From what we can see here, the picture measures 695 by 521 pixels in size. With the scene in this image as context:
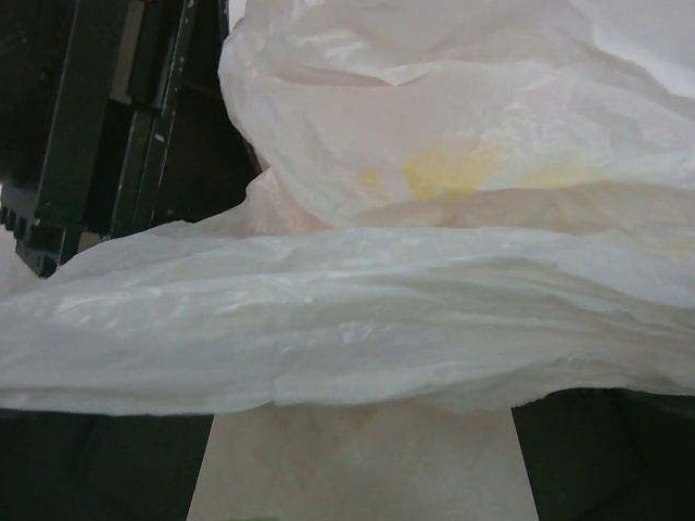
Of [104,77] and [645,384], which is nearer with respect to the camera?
[645,384]

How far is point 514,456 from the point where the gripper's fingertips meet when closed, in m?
0.060

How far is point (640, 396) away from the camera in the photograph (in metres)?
0.077

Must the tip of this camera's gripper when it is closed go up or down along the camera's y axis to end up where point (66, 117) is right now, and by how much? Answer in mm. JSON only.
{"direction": "up", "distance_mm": 52}

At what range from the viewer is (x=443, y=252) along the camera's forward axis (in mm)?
86

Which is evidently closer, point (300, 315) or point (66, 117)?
point (300, 315)

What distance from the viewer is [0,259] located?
0.277 metres

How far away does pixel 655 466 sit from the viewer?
6.4 cm

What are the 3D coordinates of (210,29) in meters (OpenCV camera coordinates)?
(-0.040, -0.068, 0.140)

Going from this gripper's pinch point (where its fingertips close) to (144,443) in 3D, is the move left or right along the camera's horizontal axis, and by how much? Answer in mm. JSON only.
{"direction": "left", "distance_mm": 44}

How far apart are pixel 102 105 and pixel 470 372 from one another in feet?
0.348

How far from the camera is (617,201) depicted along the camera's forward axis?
0.126 metres

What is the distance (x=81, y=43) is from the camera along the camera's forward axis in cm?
11.2

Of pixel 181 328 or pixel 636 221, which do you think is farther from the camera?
pixel 636 221

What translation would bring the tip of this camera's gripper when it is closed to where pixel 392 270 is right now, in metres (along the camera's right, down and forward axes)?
(0.003, -0.016, -0.066)

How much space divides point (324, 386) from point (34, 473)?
4.1 centimetres

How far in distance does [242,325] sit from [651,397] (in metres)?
0.070

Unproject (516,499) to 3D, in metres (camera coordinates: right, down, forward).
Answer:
(0.048, 0.068, 0.131)

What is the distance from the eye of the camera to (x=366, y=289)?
82 mm

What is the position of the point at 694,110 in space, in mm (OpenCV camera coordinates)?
(112, -48, 144)

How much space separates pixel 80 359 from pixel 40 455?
0.017 m

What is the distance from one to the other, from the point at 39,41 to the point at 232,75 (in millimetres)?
46

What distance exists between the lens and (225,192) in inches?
6.32

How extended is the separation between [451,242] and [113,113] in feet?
0.316

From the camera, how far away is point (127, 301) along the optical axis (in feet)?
0.266
